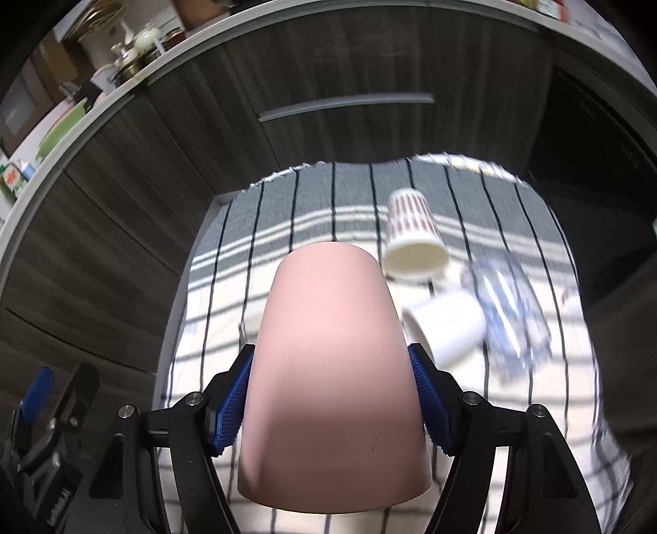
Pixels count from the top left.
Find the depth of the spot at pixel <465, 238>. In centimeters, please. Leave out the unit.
29.6

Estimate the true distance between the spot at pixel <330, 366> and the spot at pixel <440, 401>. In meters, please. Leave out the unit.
0.039

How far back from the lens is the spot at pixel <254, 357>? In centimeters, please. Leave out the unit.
9.6

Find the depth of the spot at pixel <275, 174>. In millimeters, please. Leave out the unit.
432

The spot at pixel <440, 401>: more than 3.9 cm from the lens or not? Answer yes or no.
Yes

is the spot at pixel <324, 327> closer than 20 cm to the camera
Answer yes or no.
Yes

